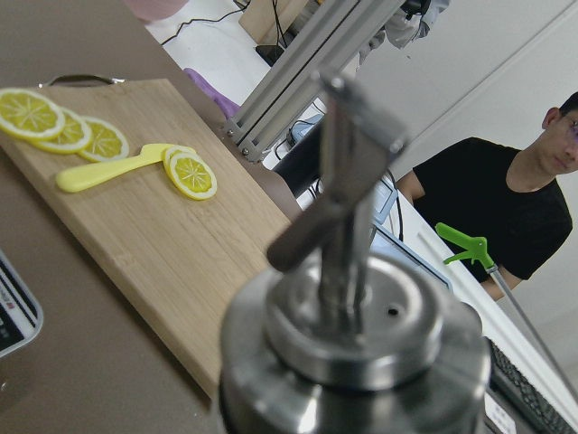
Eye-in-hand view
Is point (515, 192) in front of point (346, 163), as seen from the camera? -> Nope
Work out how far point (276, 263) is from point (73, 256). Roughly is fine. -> 251 mm
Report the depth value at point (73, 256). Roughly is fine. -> 328 mm
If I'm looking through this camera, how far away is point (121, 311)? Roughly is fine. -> 327 mm
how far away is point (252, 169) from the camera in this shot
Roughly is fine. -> 559 mm
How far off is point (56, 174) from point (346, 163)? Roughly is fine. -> 305 mm
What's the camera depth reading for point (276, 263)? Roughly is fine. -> 140 mm
